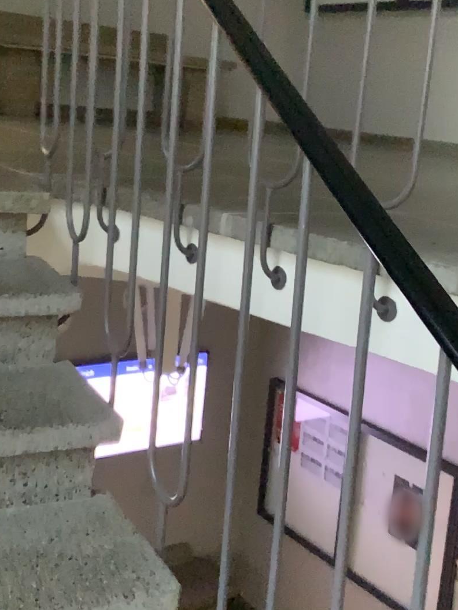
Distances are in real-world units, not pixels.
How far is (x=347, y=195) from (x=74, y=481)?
836mm

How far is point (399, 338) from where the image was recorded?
1.72 m

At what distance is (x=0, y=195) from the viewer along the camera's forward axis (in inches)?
82.7

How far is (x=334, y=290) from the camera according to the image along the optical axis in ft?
6.09

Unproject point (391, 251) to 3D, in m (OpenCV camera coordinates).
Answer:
(0.20, -0.06, 1.11)

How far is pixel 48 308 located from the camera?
6.27 ft

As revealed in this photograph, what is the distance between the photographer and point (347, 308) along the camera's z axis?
182 centimetres

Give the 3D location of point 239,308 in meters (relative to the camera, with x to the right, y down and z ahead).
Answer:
(0.02, 0.00, 1.57)

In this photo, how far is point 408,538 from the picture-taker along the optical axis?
3.24 ft

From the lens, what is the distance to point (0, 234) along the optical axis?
6.79 ft

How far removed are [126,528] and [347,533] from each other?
2.12ft

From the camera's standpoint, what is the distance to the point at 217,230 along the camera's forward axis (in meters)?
2.05

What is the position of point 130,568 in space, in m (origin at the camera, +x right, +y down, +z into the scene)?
(-0.16, 0.42, 1.51)

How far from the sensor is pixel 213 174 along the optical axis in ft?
7.11

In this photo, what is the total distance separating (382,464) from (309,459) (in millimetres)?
195
